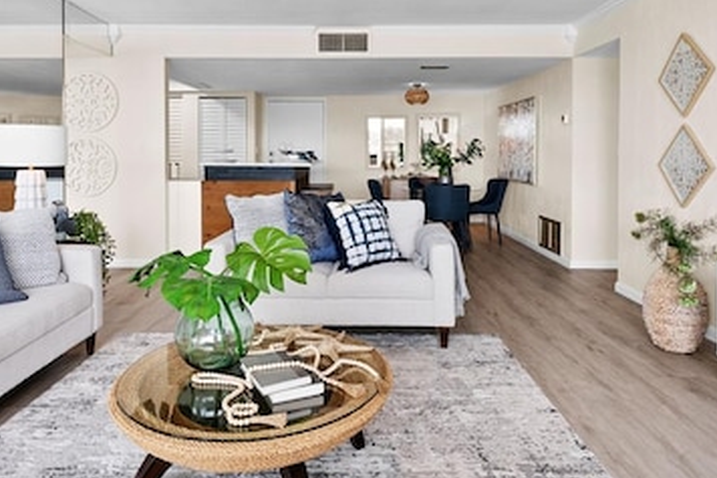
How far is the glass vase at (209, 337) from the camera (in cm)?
191.4
